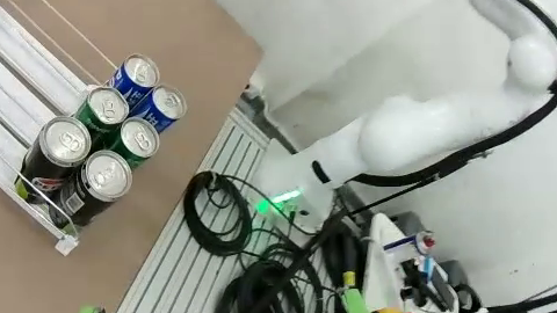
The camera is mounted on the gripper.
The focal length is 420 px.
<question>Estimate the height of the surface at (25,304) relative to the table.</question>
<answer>approx. 0.0 cm</answer>
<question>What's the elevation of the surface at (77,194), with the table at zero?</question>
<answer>approx. 11.8 cm</answer>
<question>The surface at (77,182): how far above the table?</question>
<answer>approx. 12.7 cm</answer>
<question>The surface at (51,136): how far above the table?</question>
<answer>approx. 14.5 cm</answer>
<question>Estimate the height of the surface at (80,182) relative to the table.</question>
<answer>approx. 13.4 cm</answer>
